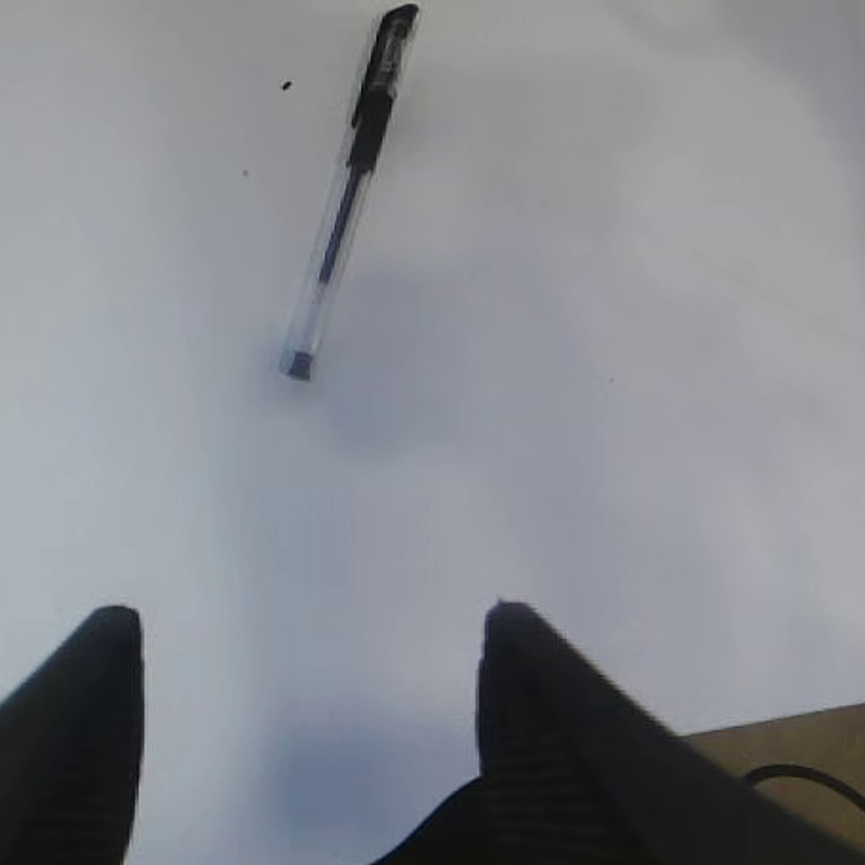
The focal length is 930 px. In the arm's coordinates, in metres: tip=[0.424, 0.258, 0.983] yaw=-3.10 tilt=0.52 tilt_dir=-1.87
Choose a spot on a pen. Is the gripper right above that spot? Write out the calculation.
Pen: at (377, 96)
Spot straight below the gripper: (190, 585)
Offset right in the picture ~ 0.064 m
Offset up in the picture ~ 0.181 m
Picture right, in the arm's axes = (cos(yaw), sin(yaw)) = (cos(-3.10), sin(-3.10)) = (-0.999, -0.042)
Picture up, in the arm's axes = (-sin(yaw), cos(yaw)) = (0.042, -0.999)
Move = offset right * picture right + offset up * picture up = 0.064 * (-0.999, -0.042) + 0.181 * (0.042, -0.999) = (-0.056, -0.184) m
New position = tip + move = (0.424, 0.258) + (-0.056, -0.184) = (0.368, 0.074) m
Distance to move = sqrt((-0.056)**2 + (-0.184)**2) = 0.192 m
Lined up (within 0.02 m)? 0.192 >= 0.02, so no
